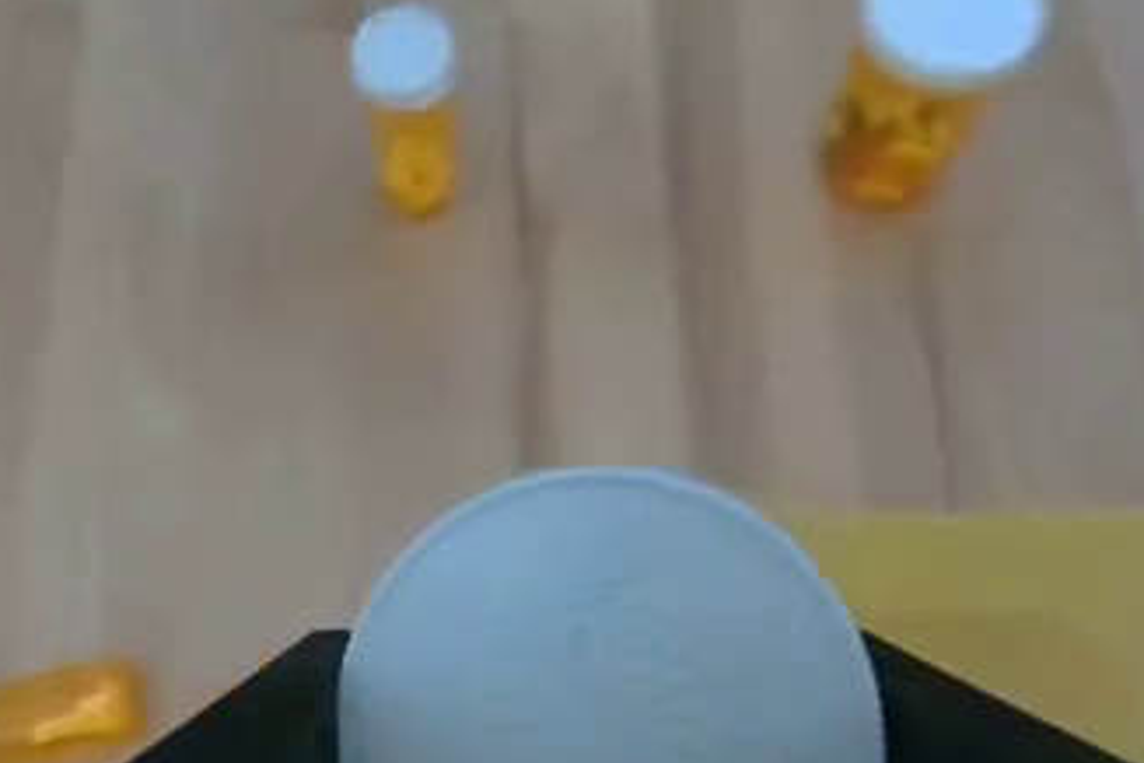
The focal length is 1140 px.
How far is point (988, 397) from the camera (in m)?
0.32
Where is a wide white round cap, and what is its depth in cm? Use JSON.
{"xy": [617, 747], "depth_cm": 9.1}
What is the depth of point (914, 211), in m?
0.34
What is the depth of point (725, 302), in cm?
33.1
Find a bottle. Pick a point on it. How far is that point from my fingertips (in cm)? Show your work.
Where the fingertips would meet: pixel (597, 689), depth ≈ 11.0 cm
Bottle: pixel (953, 8), depth ≈ 28.3 cm
Ahead = object depth - fingertip depth = 28.3 - 11.0 = 17.3 cm
Right of the fingertips ≈ 10.6 cm
Down from the fingertips ≈ -14.0 cm
Total distance = sqrt(ahead^2 + right^2 + down^2) = sqrt(17.3^2 + 10.6^2 + (-14.0)^2) = 24.7 cm
